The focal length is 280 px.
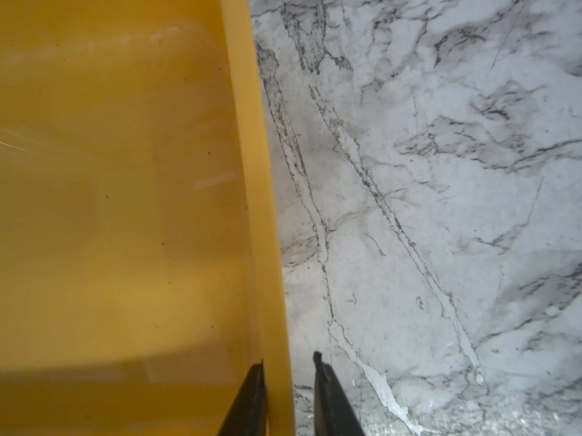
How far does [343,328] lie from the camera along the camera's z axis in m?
0.146

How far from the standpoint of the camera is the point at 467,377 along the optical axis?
14.2cm

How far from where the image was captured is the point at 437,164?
14.0 centimetres

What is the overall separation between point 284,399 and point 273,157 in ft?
0.342

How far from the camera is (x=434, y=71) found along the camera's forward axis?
13.9 cm

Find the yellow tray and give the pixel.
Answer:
(259,183)

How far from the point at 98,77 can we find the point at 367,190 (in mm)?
153

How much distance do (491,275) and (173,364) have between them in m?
0.173

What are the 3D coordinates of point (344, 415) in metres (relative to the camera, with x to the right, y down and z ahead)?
(0.013, 0.046, 0.069)

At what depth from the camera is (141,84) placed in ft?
0.482

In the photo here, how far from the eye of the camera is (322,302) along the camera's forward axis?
146mm

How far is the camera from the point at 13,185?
0.151 m

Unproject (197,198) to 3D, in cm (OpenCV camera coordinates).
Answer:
(-5.1, -1.0, 15.0)

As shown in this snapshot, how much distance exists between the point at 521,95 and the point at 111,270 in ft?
0.745

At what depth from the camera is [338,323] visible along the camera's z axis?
0.479 feet
